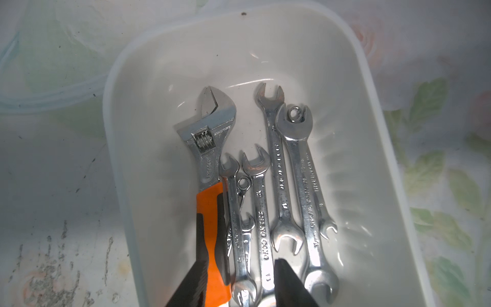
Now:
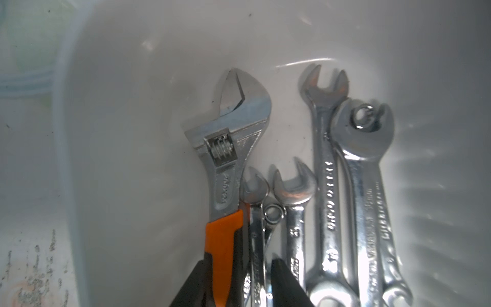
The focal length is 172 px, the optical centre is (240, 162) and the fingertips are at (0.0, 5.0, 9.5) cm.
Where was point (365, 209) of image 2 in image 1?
[301, 172]
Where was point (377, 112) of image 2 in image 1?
[303, 111]
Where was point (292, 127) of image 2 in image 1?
[251, 124]
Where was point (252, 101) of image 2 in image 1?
[223, 107]
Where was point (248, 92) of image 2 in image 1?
[220, 101]
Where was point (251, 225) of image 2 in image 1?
[229, 192]
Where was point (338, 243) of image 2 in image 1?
[288, 198]
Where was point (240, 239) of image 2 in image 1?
[221, 202]
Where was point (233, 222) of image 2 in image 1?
[215, 190]
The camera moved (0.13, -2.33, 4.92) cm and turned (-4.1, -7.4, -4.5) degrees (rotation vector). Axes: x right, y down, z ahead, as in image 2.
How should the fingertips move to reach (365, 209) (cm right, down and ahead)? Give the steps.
In image 1: (301, 172)
Lens distortion: small
Corrected for the turn = (301, 172) rotated by (4.1, 7.4, 4.5) degrees = (327, 166)
Parallax in y = 166 - 209 = -43 px
Pixels from centre = 166 - 162 = 4 px
Depth = (focal length * move down - pixels from centre * move ahead) / parallax = (172 * (-2.33) - 4 * 4.92) / (-43) = (-400.76 - 19.68) / (-43) = -420.44 / (-43) = 9.8 cm
Right of the camera ~ 7.1 cm
Down from the camera ~ 2.5 cm
Offset = (right, down, depth) - fingertips = (7.1, 2.5, 9.8) - (0.0, 5.0, 9.5) = (7.1, -2.5, 0.3) cm
If I closed now, would that point be between the fingertips? no
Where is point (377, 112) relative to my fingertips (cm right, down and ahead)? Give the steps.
In image 1: (303, 111)
Lens distortion: small
Corrected for the turn = (303, 111) rotated by (4.1, 7.4, 4.5) degrees = (336, 100)
Parallax in x = 336 - 377 = -41 px
Pixels from centre = 336 - 240 = 96 px
Depth = (focal length * move right - pixels from centre * move ahead) / parallax = (172 * 0.13 - 96 * 4.92) / (-41) = (22.36 - 472.32) / (-41) = -449.96 / (-41) = 11.0 cm
Right of the camera ~ 8.8 cm
Down from the camera ~ -3.0 cm
Offset = (right, down, depth) - fingertips = (8.8, -3.0, 11.0) - (0.0, 5.0, 9.5) = (8.8, -8.0, 1.5) cm
If I closed now, would that point be between the fingertips? no
